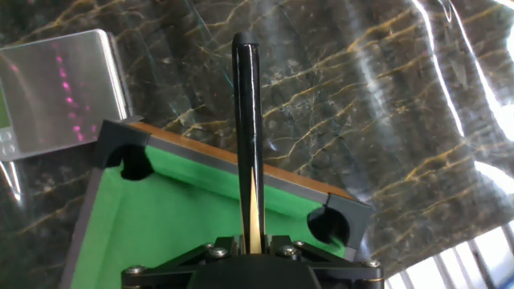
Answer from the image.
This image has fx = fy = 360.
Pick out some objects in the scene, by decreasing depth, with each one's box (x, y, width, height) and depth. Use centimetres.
- silver digital scale: [0, 30, 132, 131]; 34.8 cm
- green mini pool table: [61, 121, 311, 168]; 31.3 cm

